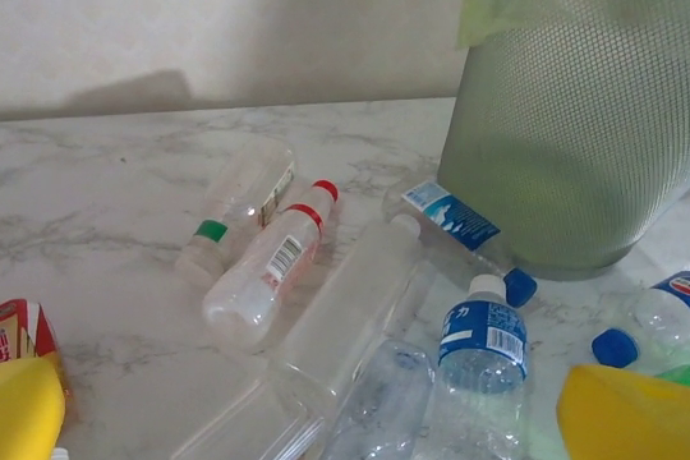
If we only count the gripper's forward direction, how far is the white red-cap bottle near x=239, y=308 from the fingertips (centimeters)? Tell me briefly. Close to 22.6 centimetres.
Is the white red-cap bottle near x=239, y=308 on the gripper's right or left side? Tell me briefly. Left, as far as I can tell.
